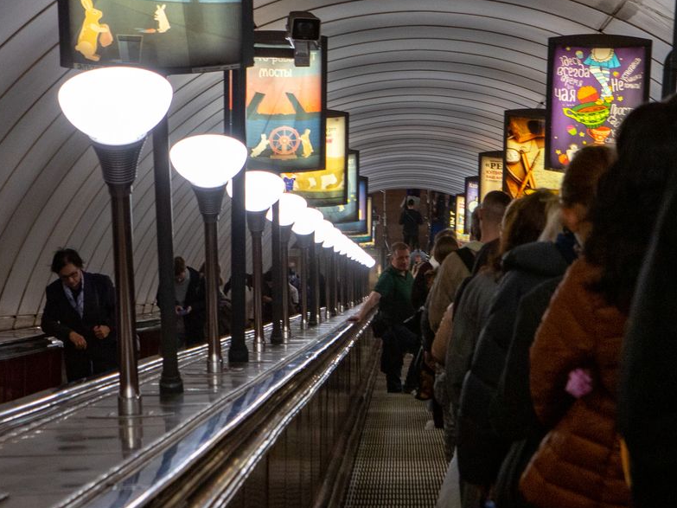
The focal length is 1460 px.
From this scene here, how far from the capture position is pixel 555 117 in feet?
64.1

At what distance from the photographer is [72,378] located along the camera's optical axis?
14569mm

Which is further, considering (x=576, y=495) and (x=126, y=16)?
(x=126, y=16)

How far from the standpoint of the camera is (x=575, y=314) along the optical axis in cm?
385

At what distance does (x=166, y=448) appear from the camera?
4.77 meters

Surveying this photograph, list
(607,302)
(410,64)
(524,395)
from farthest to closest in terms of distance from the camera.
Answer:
1. (410,64)
2. (524,395)
3. (607,302)

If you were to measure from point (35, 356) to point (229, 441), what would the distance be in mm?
15434

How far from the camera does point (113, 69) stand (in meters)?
5.91

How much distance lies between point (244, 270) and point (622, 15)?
48.0ft

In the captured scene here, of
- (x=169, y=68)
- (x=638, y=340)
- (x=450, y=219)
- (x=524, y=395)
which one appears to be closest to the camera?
(x=638, y=340)

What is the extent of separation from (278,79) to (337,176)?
23.4 ft

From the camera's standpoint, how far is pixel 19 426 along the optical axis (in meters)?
5.80

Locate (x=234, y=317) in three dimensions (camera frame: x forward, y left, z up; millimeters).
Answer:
(13025, 917, -560)

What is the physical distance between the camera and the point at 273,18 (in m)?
28.0

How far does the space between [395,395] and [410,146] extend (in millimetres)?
28506

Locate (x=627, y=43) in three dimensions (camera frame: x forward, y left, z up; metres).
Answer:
(19.33, -3.87, 2.82)

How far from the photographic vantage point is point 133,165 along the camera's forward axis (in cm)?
613

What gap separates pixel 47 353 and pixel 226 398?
14127 millimetres

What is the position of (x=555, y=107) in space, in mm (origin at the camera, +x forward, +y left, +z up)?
(19531, -2931, 1973)

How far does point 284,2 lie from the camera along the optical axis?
1051 inches

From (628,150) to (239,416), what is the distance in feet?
9.05

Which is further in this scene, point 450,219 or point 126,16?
point 450,219
